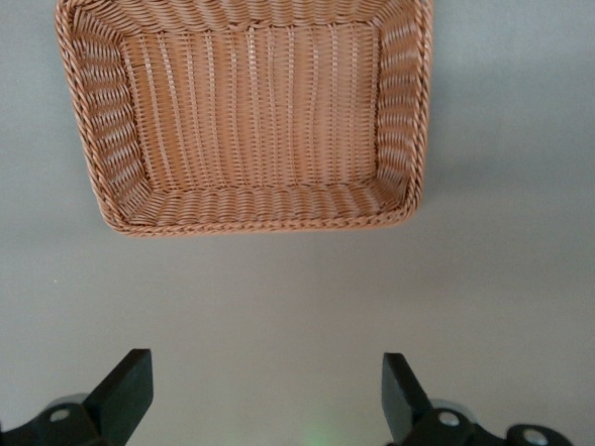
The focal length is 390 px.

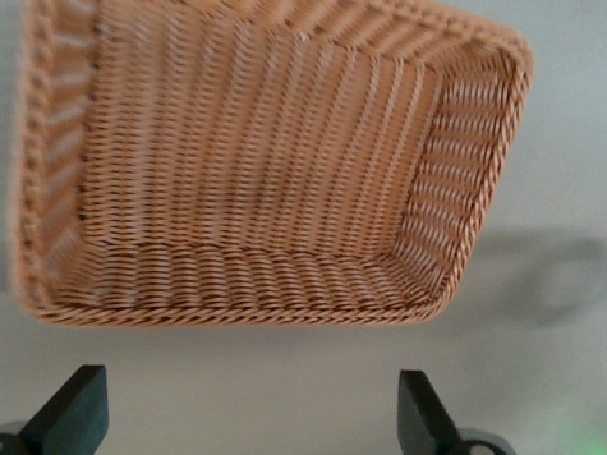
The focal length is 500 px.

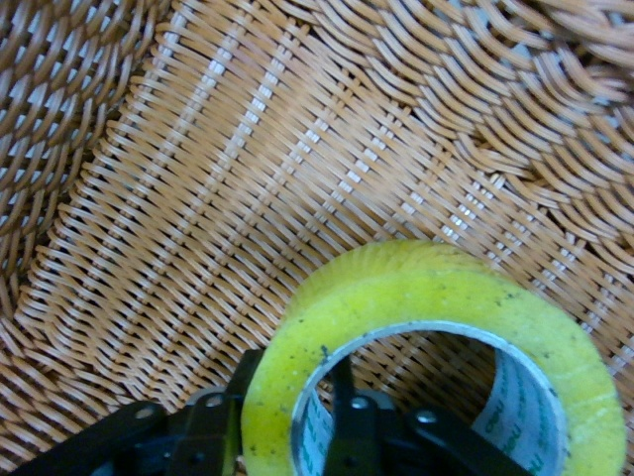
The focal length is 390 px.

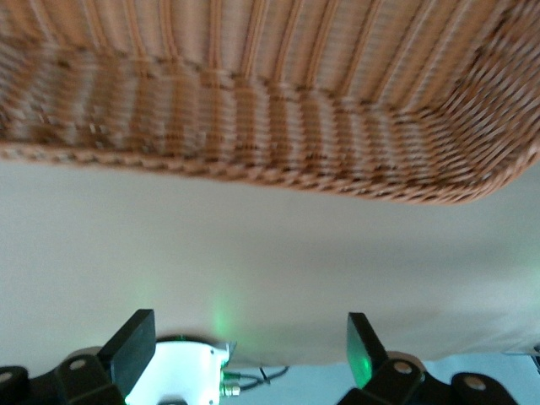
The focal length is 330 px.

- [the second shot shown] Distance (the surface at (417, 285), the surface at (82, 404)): 13.9 inches
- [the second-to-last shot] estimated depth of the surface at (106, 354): 6.8 inches
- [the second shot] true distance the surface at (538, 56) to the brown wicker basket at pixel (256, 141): 11.1 inches
